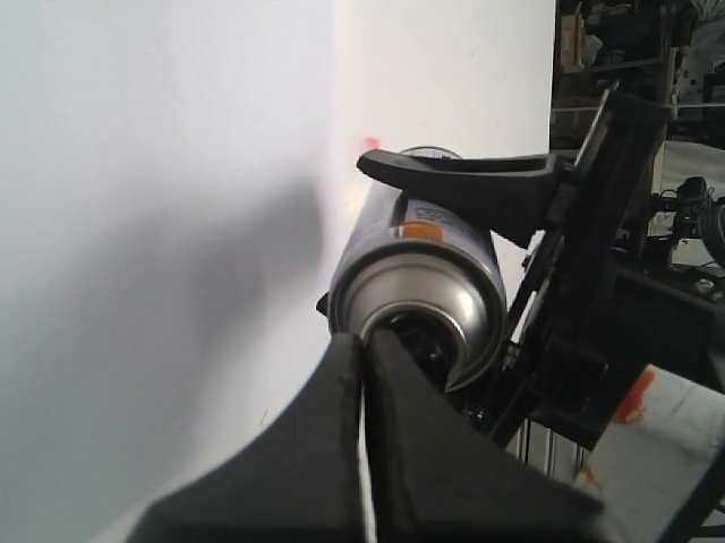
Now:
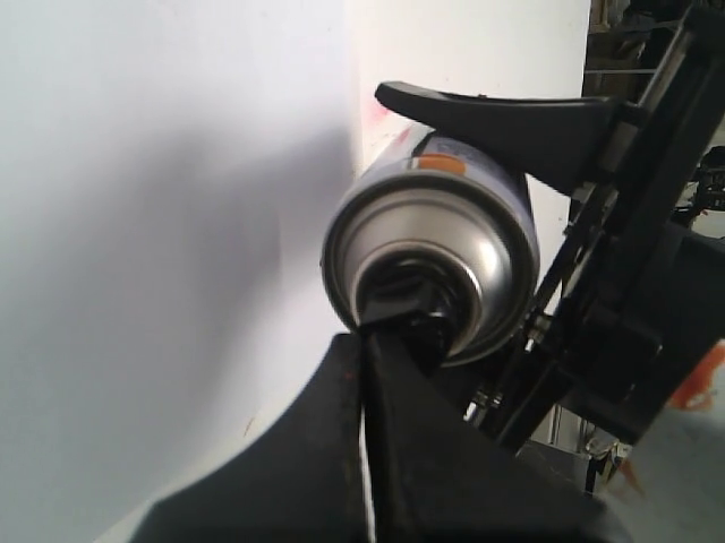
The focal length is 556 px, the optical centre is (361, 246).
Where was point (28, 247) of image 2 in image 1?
[112, 292]
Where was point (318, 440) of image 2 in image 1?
on the gripper
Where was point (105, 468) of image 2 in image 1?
[158, 467]
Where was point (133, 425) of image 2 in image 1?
[178, 433]
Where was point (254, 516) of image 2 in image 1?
on the gripper
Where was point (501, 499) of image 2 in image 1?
on the gripper
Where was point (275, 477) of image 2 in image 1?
on the gripper
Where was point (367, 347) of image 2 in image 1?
on the gripper
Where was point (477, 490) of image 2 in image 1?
on the gripper
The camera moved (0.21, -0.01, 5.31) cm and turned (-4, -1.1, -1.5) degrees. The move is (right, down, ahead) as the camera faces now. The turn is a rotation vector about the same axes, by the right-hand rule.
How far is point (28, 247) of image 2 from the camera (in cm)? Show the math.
Same point in image 1: (112, 292)
Lens distortion: small
With the camera's turn undone = (112, 292) rotated by (4, 1.1, 1.5) degrees = (125, 247)
Shift in x = 125 - 28 = 97 px
Pixels from centre = 125 - 361 = -236 px
Depth = (focal length * move right - pixels from centre * move ahead) / shift = (556 * 0.21 - (-236) * 5.31) / 97 = (116.76 - (-1253.16)) / 97 = 1369.92 / 97 = 14.1 cm
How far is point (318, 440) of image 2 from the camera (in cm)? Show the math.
Same point in image 1: it moves with the camera, so can't triangulate
Estimated depth ≈ 7.4 cm
